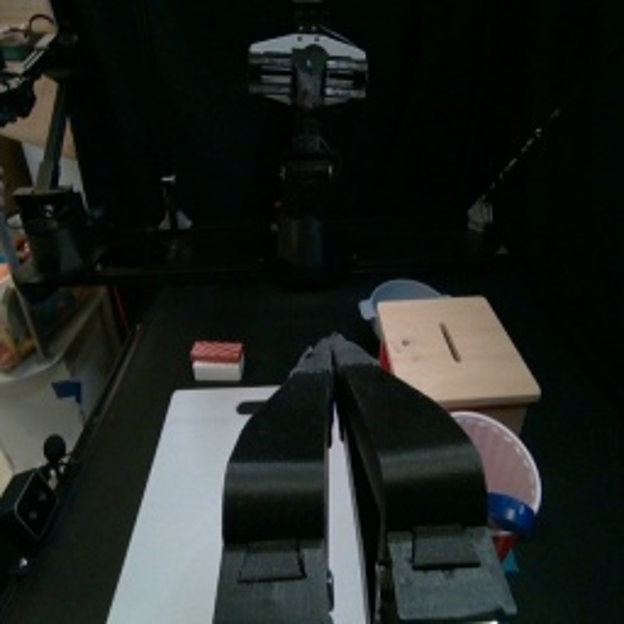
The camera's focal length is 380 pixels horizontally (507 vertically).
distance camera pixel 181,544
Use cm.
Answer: 40.5
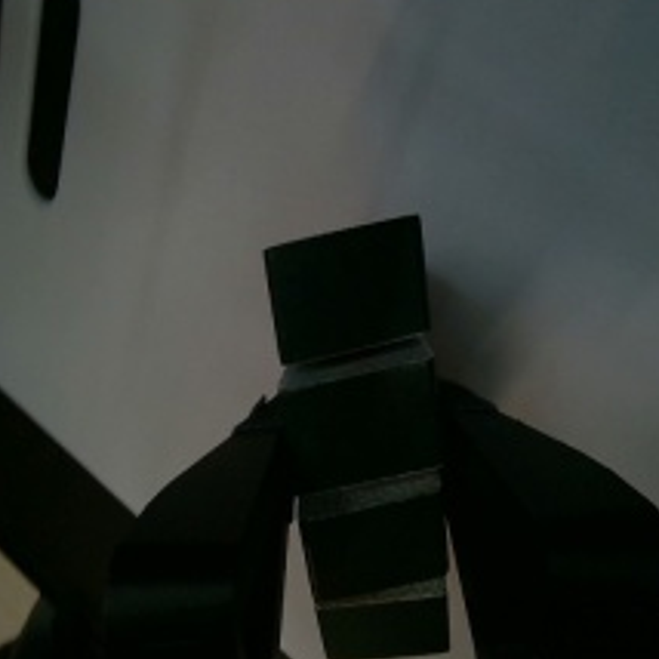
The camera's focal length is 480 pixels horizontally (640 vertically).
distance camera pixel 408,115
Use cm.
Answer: 18.7
